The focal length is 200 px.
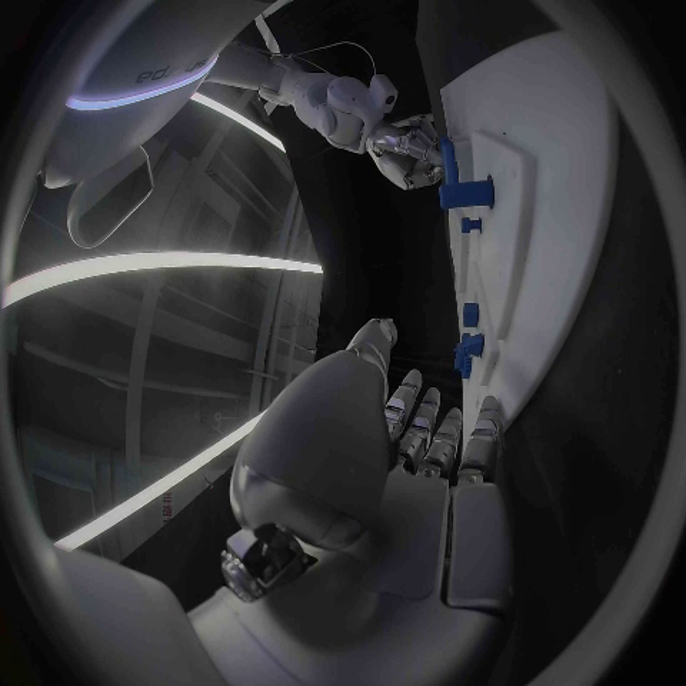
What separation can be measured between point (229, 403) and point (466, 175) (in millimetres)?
2695

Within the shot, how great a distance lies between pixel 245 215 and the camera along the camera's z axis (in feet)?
6.879

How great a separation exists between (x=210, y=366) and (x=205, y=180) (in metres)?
1.699

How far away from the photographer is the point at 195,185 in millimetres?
1474

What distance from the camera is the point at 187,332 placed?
151.8 cm

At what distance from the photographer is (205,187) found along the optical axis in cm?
158.6

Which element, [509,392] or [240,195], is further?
[240,195]

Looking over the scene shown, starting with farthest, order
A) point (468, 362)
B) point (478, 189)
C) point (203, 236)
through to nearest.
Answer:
point (203, 236), point (468, 362), point (478, 189)

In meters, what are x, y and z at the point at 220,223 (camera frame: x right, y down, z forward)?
(-1.465, -1.121, 1.850)

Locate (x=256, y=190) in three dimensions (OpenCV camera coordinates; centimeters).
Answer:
(-118.5, -161.6, 213.3)

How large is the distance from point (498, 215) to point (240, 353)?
2379mm

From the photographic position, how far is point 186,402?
1.751m

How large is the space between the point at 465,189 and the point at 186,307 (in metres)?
2.300

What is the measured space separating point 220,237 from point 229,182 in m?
0.584

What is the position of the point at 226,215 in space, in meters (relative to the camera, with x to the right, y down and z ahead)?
(-1.429, -1.227, 1.891)

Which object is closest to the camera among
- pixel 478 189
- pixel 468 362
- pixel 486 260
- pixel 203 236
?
pixel 478 189

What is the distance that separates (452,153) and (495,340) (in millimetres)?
140

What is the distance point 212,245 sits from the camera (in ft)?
5.938

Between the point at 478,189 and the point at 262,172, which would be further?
the point at 262,172

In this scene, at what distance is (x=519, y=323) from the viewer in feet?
0.250

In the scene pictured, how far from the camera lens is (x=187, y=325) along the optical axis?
4.962 feet

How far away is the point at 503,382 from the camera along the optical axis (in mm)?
99
